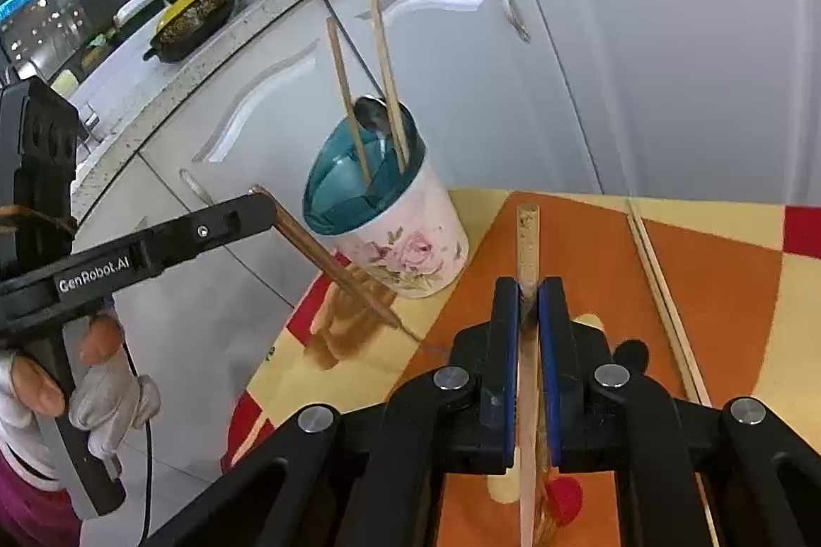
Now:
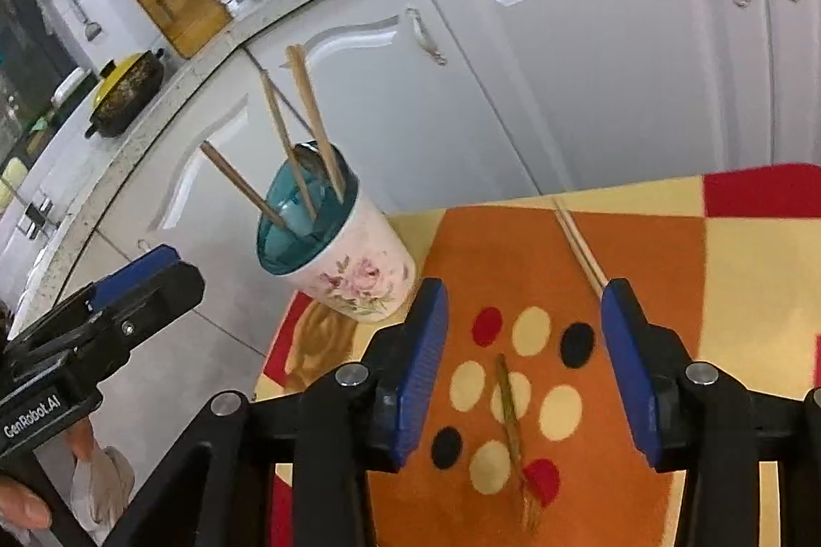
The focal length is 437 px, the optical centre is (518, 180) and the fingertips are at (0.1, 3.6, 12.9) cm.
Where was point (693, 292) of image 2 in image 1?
[759, 328]
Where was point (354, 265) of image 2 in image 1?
[406, 238]
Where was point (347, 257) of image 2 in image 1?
[400, 229]
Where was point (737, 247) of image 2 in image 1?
[810, 289]
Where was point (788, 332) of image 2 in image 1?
out of view
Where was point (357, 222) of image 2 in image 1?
[417, 192]
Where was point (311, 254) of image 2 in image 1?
[362, 218]
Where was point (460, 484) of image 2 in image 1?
[476, 490]
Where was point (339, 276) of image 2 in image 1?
[388, 246]
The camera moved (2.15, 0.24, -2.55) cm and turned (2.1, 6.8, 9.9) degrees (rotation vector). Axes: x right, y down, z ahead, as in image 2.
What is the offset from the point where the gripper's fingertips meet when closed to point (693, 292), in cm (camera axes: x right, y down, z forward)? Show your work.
Same point in image 1: (759, 328)
Lens distortion: too large to triangulate
Depth ≈ 29.2 cm
Right of the camera ≈ 12.7 cm
Down from the camera ≈ 8.2 cm
From the fingertips = (right, down, depth) - fingertips = (12.7, 8.2, 29.2) - (0.1, 3.6, 12.9) = (12.6, 4.6, 16.3) cm
Between the fingers? no
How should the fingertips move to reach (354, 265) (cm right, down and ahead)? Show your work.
Same point in image 1: (406, 238)
Lens distortion: too large to triangulate
Depth ≈ 33.8 cm
Right of the camera ≈ -13.5 cm
Down from the camera ≈ 7.1 cm
From the fingertips = (right, down, depth) - fingertips = (-13.5, 7.1, 33.8) - (0.1, 3.6, 12.9) = (-13.6, 3.5, 20.9) cm
Between the fingers? no
